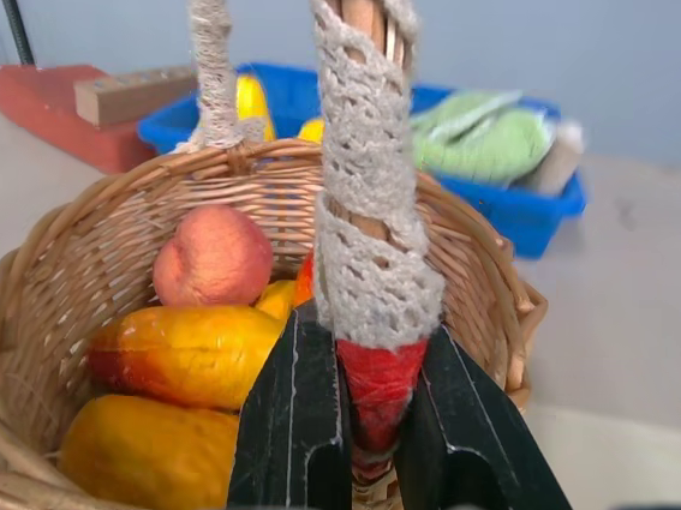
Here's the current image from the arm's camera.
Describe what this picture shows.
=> A black gripper is closed around the wrapped handle of a wicker basket holding fruit, with a blue bin of other items behind it.
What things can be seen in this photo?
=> wicker basket, peach, yellow-orange fruits, blue bin, green cloth, wooden block, black gripper
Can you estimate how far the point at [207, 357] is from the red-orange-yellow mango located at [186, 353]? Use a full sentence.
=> The real-world distance between the red-orange-yellow mango located at [186, 353] and the point at [207, 357] is approximately 0.009 m.
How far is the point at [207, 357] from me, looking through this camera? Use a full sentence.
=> The camera sees the point at [207, 357] at a depth of 0.197 m.
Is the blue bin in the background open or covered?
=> open
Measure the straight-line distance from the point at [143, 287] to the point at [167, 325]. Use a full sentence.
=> In the real scene, the point at [143, 287] and the point at [167, 325] are separated by 0.047 m, point to point.
